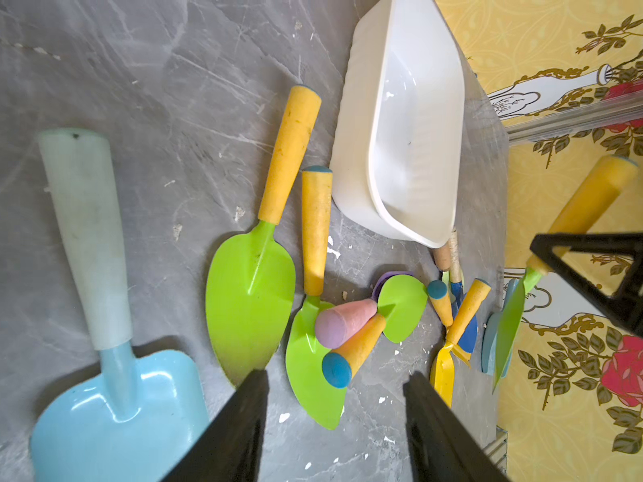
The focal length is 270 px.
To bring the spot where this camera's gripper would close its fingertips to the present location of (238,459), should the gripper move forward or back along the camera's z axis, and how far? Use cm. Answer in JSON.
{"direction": "back", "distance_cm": 2.2}

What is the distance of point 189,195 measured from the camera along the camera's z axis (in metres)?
0.182

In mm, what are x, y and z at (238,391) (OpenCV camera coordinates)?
(-25, 43, 84)

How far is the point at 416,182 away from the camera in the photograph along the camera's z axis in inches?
13.94

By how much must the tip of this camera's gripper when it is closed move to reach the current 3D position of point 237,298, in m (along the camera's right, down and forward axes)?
(-0.064, -0.009, 0.103)

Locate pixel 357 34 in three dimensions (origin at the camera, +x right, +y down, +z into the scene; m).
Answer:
(0.039, -0.207, 0.282)

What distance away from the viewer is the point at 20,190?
0.438 feet

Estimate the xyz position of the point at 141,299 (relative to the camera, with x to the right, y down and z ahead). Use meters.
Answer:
(-0.108, 0.033, 0.166)

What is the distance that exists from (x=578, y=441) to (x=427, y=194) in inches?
25.52

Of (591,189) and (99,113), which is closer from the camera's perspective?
(99,113)

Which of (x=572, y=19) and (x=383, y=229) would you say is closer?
(x=383, y=229)

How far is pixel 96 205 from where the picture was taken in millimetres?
135

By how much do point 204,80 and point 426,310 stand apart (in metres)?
0.373

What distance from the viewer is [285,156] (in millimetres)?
204

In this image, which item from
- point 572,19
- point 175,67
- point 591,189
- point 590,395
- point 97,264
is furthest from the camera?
point 590,395

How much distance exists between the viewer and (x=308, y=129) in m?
0.207

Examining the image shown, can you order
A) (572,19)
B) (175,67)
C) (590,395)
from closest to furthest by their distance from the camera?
(175,67)
(572,19)
(590,395)

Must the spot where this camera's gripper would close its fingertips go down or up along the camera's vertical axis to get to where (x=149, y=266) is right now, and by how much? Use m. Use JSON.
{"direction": "up", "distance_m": 0.034}

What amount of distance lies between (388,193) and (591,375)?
0.640 m

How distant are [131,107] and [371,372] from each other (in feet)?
1.017

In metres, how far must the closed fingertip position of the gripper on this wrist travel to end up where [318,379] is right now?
0.168

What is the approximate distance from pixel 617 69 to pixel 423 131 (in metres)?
0.548

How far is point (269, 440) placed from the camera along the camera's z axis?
0.222m

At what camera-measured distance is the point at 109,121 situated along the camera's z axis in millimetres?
155

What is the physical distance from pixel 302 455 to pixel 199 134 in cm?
26.3

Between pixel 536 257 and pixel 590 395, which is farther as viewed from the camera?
pixel 590 395

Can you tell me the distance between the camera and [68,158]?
12.6 centimetres
